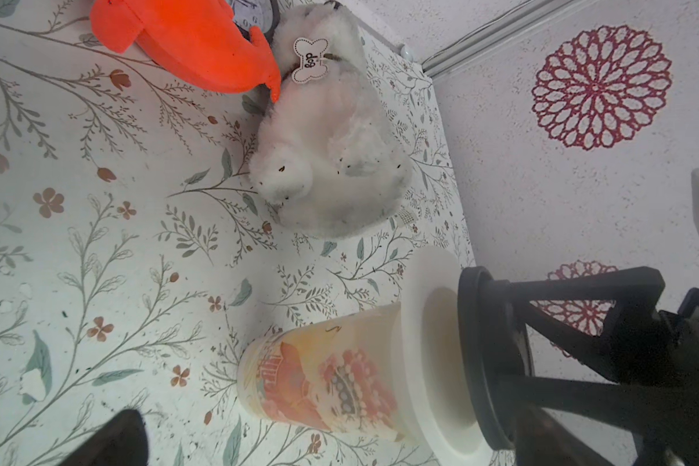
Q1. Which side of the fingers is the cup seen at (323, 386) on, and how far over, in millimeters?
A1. left 12 mm

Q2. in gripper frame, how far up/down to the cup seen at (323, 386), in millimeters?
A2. down 117 mm

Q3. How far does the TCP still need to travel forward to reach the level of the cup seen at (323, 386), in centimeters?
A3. 10.9 cm

